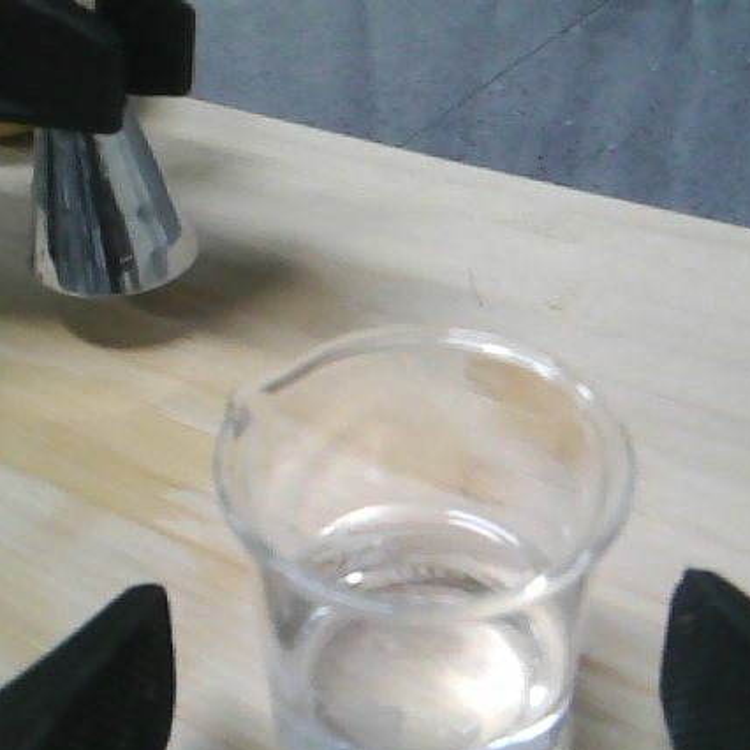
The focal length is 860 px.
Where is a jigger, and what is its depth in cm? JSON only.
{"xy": [113, 236], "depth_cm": 20.6}
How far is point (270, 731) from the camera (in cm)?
13.7
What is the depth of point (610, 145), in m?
0.371
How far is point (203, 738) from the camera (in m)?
0.136
